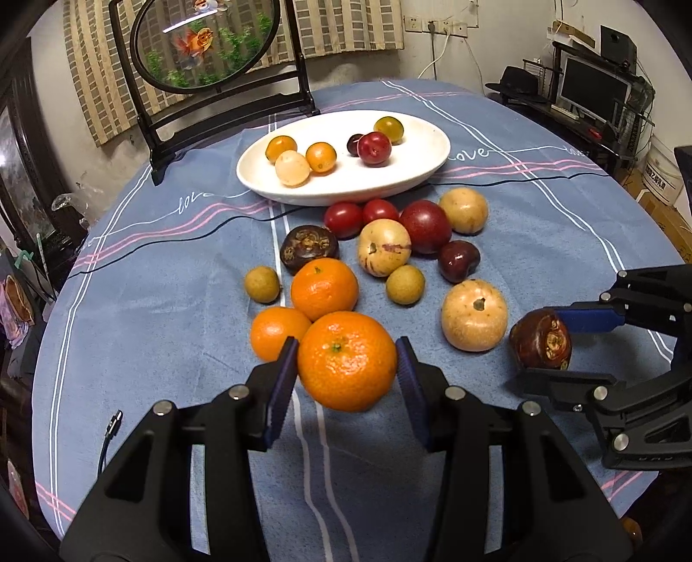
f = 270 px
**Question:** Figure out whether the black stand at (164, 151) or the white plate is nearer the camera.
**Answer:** The white plate

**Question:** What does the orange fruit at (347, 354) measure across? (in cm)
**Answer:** 4.2 cm

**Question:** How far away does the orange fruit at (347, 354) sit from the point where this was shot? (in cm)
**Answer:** 10.1 cm

